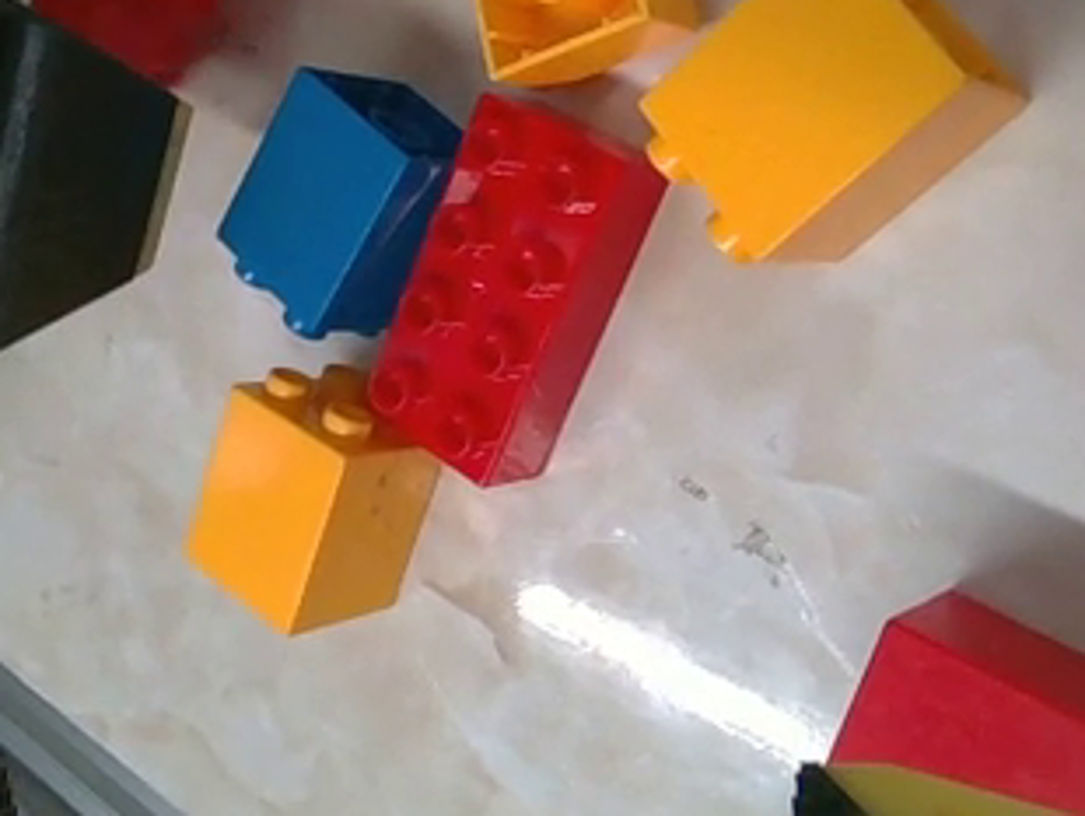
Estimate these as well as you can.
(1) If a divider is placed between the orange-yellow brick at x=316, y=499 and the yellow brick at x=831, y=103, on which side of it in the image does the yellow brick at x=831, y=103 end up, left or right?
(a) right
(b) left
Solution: a
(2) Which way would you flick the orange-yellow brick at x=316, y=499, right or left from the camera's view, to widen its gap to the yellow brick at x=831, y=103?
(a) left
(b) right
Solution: a
